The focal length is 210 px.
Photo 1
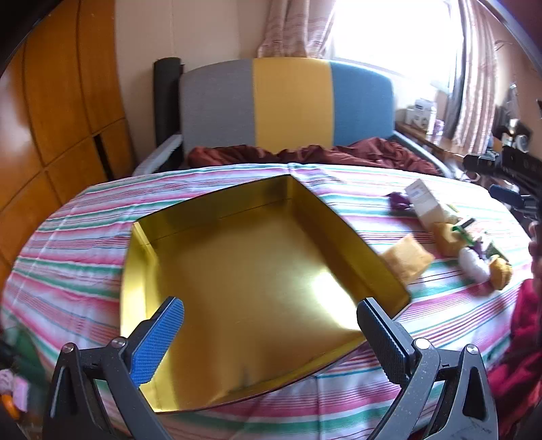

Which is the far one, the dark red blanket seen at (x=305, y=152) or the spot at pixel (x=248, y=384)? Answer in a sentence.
Between the dark red blanket seen at (x=305, y=152) and the spot at pixel (x=248, y=384), the object deeper in the scene is the dark red blanket seen at (x=305, y=152).
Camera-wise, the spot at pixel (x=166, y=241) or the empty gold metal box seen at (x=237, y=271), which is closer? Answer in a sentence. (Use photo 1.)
In the depth comparison of the spot at pixel (x=166, y=241) and the empty gold metal box seen at (x=237, y=271), the closer one is the empty gold metal box seen at (x=237, y=271).
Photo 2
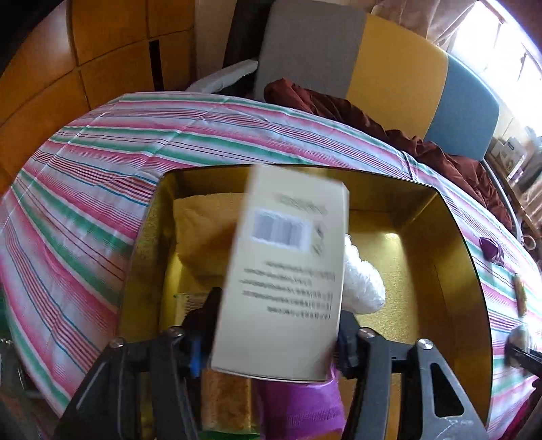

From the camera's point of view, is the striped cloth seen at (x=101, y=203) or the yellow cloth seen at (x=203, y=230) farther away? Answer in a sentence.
Given the yellow cloth seen at (x=203, y=230) and the striped cloth seen at (x=101, y=203), the farther one from the lens is the striped cloth.
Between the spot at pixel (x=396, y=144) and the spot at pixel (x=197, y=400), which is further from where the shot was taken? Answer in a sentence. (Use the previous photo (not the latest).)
Of the spot at pixel (x=197, y=400) and the spot at pixel (x=396, y=144), the more remote from the camera is the spot at pixel (x=396, y=144).
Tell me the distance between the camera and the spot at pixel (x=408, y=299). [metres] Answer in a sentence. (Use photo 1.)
Seen from the camera, the spot at pixel (x=408, y=299) lies at a depth of 0.163 m.
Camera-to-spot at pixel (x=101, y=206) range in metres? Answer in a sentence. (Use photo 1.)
The distance from the camera to the spot at pixel (x=101, y=206) is 0.420 m.
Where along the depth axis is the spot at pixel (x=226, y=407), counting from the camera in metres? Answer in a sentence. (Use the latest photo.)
As far as I can tell, the spot at pixel (x=226, y=407) is 0.088 m from the camera.
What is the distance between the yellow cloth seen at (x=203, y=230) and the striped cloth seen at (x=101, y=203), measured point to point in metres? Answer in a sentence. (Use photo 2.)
A string stretched from the yellow cloth seen at (x=203, y=230) to the striped cloth seen at (x=101, y=203) would measure 0.169 m.
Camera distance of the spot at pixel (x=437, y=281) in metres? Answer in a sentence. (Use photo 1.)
The distance between the lens and the spot at pixel (x=437, y=281) is 0.229 m.
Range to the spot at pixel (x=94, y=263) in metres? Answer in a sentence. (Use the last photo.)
The spot at pixel (x=94, y=263) has a depth from the camera of 0.149 m.
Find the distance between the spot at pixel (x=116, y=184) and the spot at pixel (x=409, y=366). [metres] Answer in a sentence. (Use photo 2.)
The estimated distance from the spot at pixel (x=409, y=366) to the spot at pixel (x=116, y=184) is 0.309 m.
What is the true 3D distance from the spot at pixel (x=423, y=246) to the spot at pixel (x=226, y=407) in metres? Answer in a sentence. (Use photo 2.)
The Euclidean distance from the spot at pixel (x=423, y=246) to the spot at pixel (x=226, y=407) measures 0.240 m.
